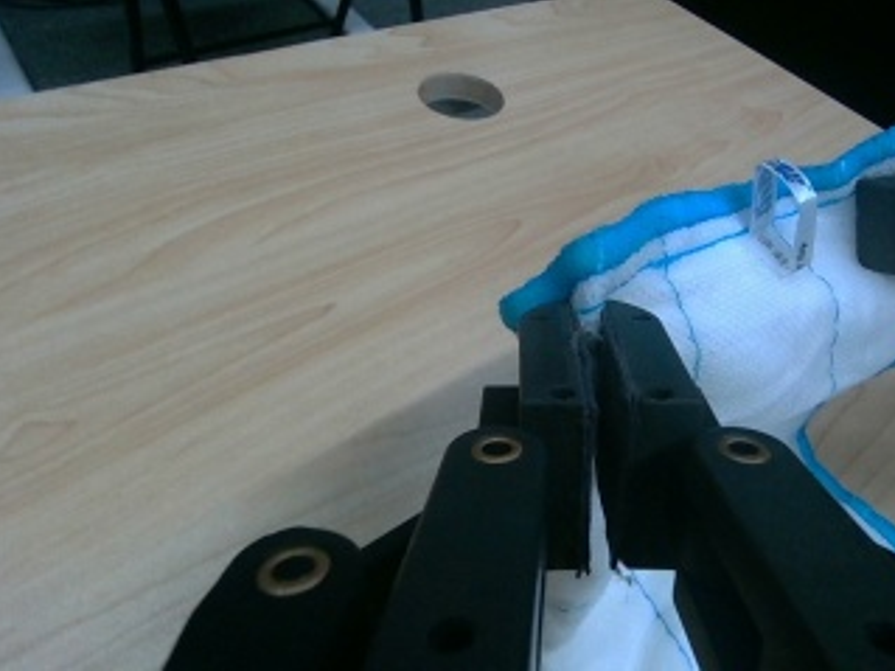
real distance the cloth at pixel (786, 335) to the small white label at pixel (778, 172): 3.3 centimeters
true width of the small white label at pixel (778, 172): 1.3 centimeters
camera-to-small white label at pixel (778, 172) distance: 12.3 centimeters
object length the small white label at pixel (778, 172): 2.2 centimeters
